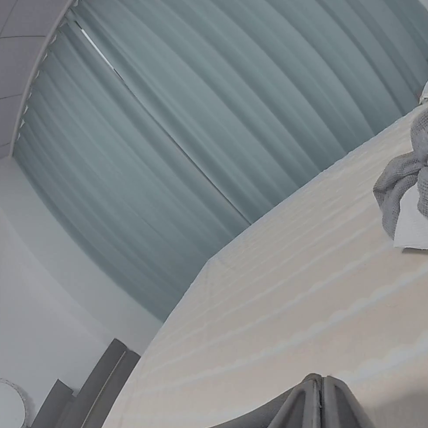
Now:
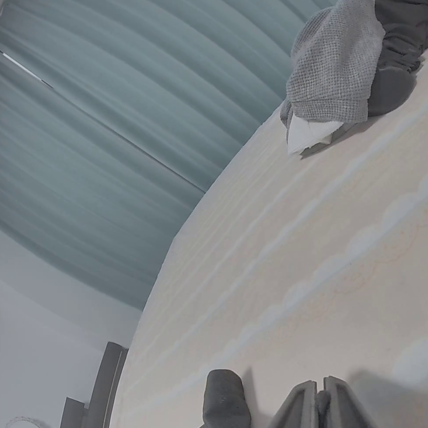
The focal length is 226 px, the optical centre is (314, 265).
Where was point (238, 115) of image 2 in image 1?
[299, 157]
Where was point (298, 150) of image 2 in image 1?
[406, 245]
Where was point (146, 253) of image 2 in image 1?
[177, 266]
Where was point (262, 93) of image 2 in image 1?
[327, 140]
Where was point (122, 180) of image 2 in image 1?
[172, 191]
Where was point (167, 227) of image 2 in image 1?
[204, 247]
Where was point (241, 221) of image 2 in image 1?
[316, 298]
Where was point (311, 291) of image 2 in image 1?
out of view
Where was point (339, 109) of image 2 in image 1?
out of view
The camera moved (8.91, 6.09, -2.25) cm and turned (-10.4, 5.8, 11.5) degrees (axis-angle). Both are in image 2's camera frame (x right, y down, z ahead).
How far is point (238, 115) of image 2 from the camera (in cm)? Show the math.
In image 1: (299, 157)
Lens distortion: too large to triangulate
Depth by eye ~ 120.4 cm
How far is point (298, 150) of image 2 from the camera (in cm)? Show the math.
In image 1: (406, 245)
Lens distortion: too large to triangulate
Depth by eye ~ 25.9 cm
